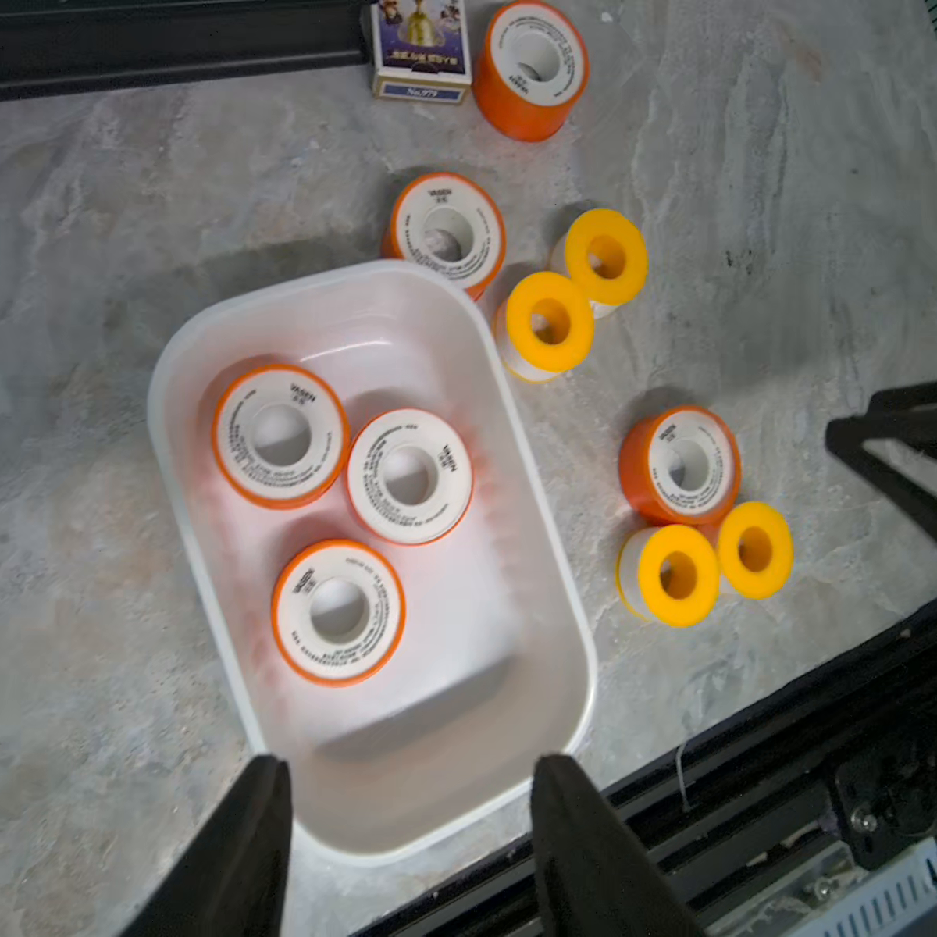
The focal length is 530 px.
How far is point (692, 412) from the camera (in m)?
0.33
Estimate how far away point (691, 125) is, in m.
0.38
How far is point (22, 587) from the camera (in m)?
0.26
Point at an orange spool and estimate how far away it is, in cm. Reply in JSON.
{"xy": [532, 66], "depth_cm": 34.9}
